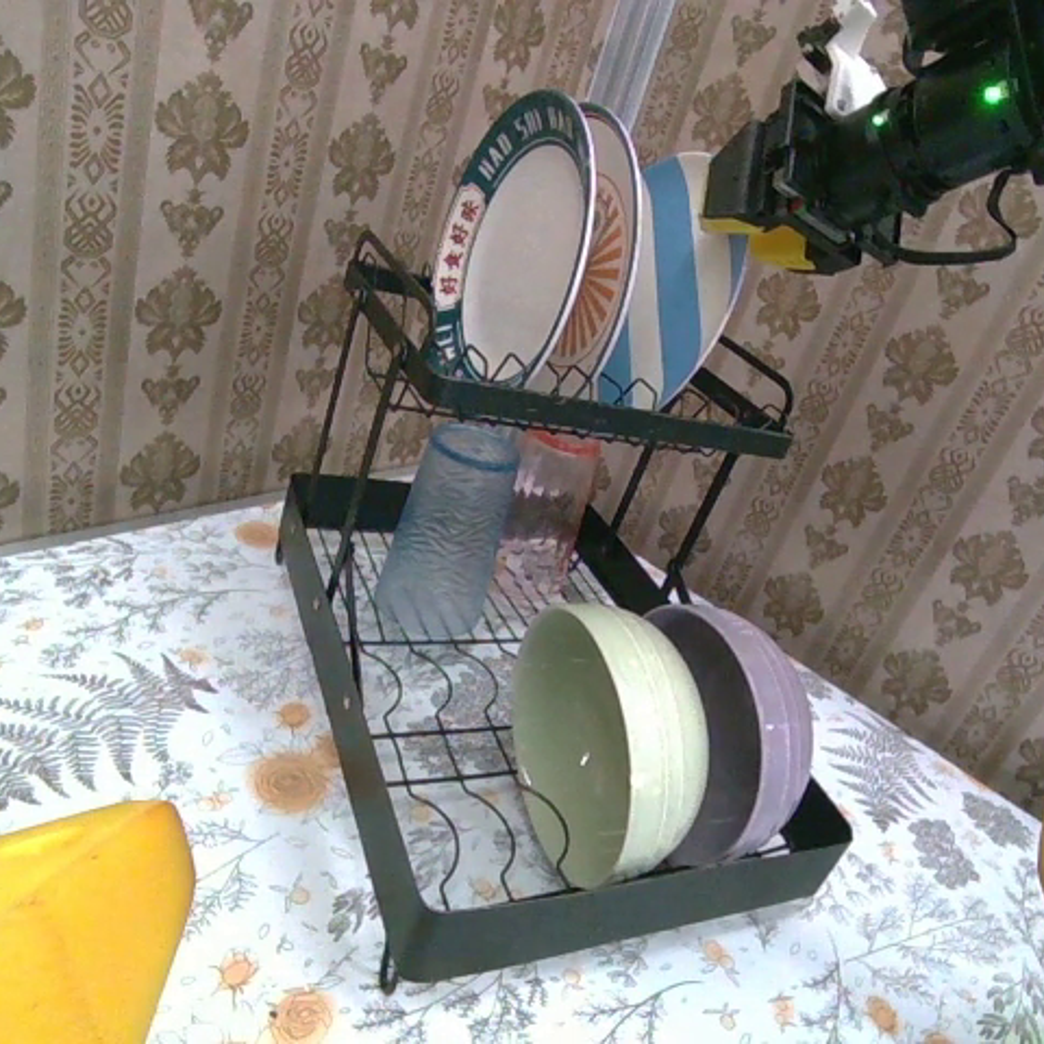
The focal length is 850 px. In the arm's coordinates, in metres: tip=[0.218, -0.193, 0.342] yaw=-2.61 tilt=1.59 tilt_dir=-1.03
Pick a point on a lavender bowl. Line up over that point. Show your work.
Lavender bowl: pixel (760, 707)
Where the gripper would land: below the picture
Error right in the picture: about 0.145 m
Error up in the picture: about 0.299 m
Picture right, in the arm's axes = (cos(yaw), sin(yaw)) = (cos(-2.61), sin(-2.61)) = (-0.862, -0.507)
Picture up, in the arm's axes = (-sin(yaw), cos(yaw)) = (0.507, -0.862)
Move = error right * picture right + error up * picture up = 0.145 * (-0.862, -0.507) + 0.299 * (0.507, -0.862) = (0.027, -0.331) m
Goal = tip + move = (0.218, -0.193) + (0.027, -0.331) = (0.245, -0.524) m
Length of the move = sqrt(0.027^2 + (-0.331)^2) = 0.332 m
Lined up to begin with (within 0.02 m)? 0.332 >= 0.02, so no
